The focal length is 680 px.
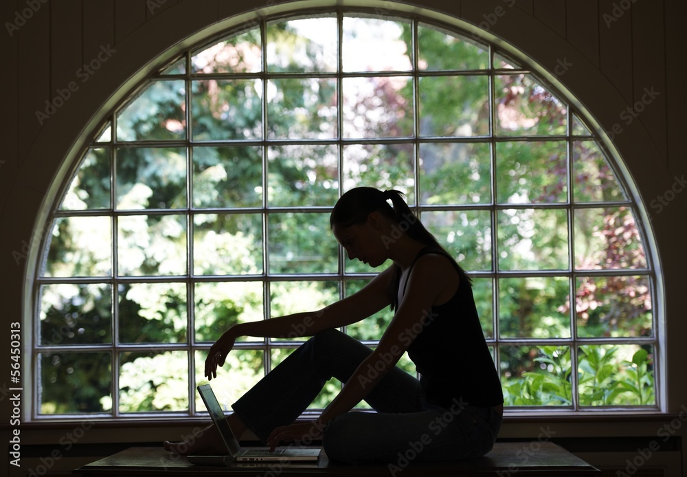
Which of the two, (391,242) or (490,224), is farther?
(490,224)

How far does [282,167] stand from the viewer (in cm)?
293

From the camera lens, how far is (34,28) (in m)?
2.84

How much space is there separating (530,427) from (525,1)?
1.76 metres

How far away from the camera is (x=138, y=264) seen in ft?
9.54

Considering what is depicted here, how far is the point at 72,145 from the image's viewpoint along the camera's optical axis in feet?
9.21

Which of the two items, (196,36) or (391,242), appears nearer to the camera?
(391,242)

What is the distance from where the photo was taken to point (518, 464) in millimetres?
2109

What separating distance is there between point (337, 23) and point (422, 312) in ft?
4.79

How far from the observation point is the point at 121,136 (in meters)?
2.93

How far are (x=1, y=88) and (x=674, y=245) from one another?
2.86 meters

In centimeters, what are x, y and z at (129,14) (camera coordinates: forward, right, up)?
(283, -89, 94)

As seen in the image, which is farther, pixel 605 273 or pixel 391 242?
pixel 605 273

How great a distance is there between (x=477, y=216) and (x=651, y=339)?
894 mm

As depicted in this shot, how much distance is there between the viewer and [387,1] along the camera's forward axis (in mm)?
2871

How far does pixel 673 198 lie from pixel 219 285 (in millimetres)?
1928

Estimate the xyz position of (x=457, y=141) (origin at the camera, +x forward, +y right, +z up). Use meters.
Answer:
(2.92, 0.49, 0.42)

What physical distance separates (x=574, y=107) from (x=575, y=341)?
1.00 m

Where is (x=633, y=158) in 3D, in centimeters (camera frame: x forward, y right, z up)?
(279, 119, 33)

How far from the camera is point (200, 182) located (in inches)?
115

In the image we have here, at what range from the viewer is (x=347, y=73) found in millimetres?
2934
